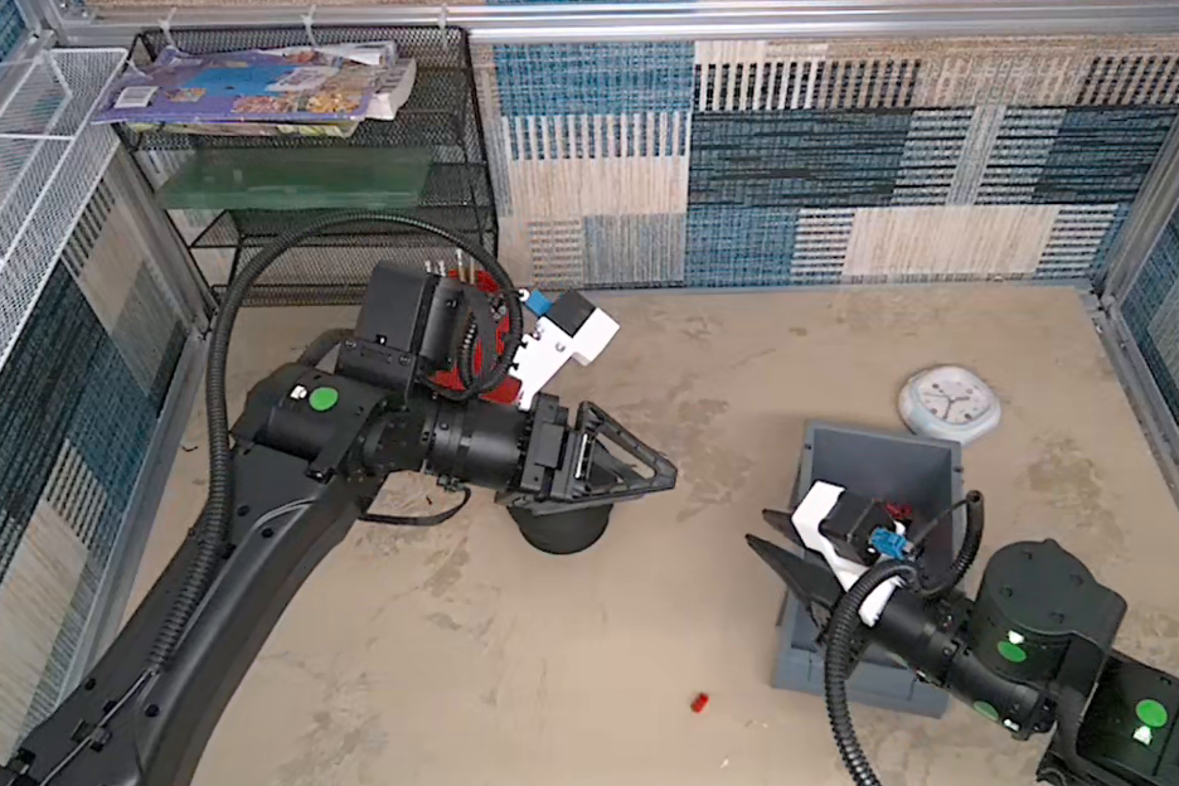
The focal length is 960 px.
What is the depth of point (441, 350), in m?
0.593
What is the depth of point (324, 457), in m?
0.496
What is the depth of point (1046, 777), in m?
0.524
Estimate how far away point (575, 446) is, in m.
0.583
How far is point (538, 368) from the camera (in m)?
0.636
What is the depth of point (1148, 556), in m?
0.991
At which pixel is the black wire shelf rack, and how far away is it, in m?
(253, 159), 1.050 m
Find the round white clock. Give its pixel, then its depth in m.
(961, 403), 1.086 m
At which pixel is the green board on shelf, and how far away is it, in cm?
(237, 178), 100.0 cm
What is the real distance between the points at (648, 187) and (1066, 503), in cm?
59.0
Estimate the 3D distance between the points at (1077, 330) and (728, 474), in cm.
50.8
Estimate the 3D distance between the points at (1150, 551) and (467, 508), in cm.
76.5
